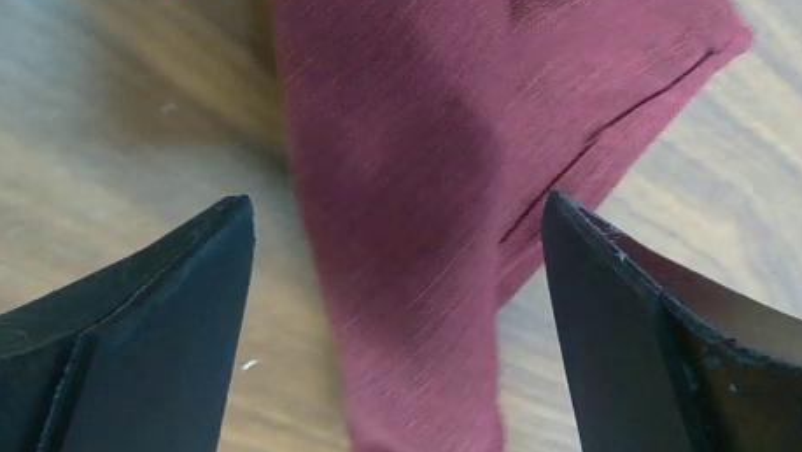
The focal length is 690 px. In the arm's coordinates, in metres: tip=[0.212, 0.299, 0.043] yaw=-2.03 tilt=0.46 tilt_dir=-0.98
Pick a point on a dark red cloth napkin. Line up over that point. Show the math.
Dark red cloth napkin: at (471, 69)
Going straight down, the gripper lands at: (374, 159)
Gap right in the picture ≈ 0.024 m
Gap up in the picture ≈ 0.022 m
Picture right, in the arm's axes = (cos(yaw), sin(yaw)) = (cos(-2.03), sin(-2.03)) = (-0.443, -0.896)
Picture up, in the arm's axes = (-sin(yaw), cos(yaw)) = (0.896, -0.443)
Move = gap right × picture right + gap up × picture up = 0.024 × (-0.443, -0.896) + 0.022 × (0.896, -0.443) = (0.009, -0.031) m
New position = tip + move = (0.212, 0.299) + (0.009, -0.031) = (0.221, 0.268) m
Length of the move = √(0.009² + (-0.031)²) = 0.032 m
Lined up to begin with (within 0.02 m)? 0.032 ≥ 0.02, so no
